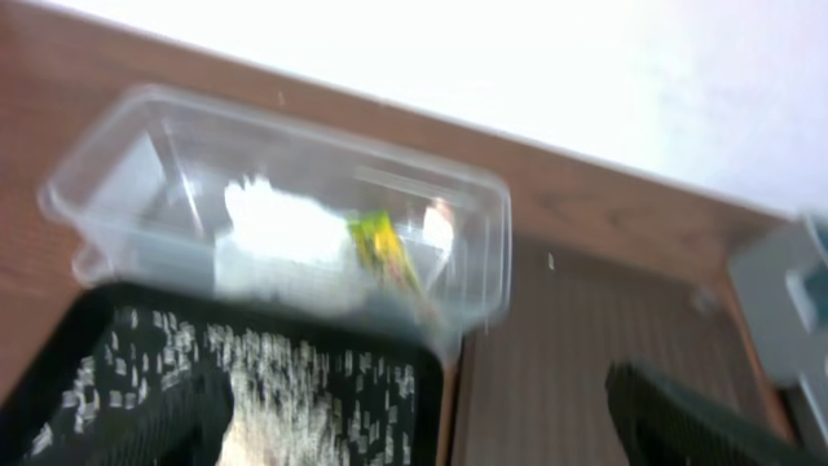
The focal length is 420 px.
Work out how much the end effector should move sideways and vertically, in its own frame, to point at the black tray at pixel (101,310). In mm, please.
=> Left 237 mm / down 117 mm
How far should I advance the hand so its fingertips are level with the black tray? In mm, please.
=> About 185 mm
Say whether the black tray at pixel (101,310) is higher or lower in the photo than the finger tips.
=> Higher
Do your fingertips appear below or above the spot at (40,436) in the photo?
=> Above
